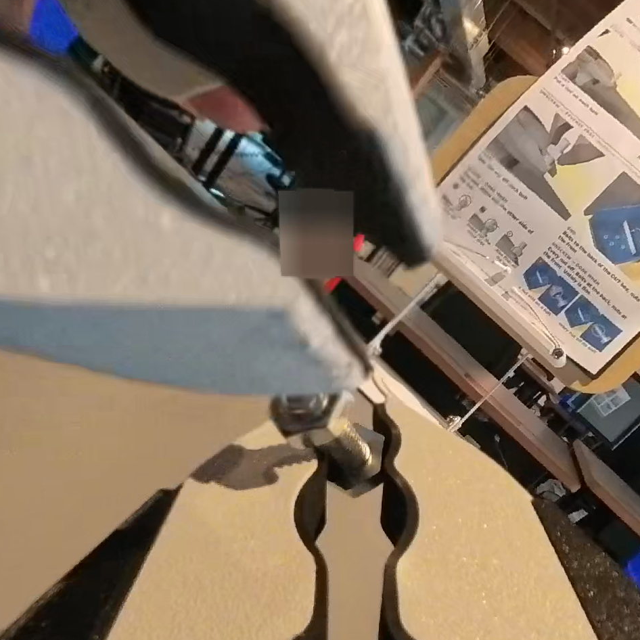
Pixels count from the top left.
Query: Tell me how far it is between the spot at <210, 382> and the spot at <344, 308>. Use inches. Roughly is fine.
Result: Roughly 77 in.
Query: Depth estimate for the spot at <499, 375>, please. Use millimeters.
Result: Its depth is about 3300 mm.
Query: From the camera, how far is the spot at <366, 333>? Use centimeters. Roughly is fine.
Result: Maybe 205 cm.
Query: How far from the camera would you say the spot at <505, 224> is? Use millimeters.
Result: It's roughly 655 mm from the lens.
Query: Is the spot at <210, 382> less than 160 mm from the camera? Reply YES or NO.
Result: YES
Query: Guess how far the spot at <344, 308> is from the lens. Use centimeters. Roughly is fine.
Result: The spot at <344, 308> sits about 202 cm away.
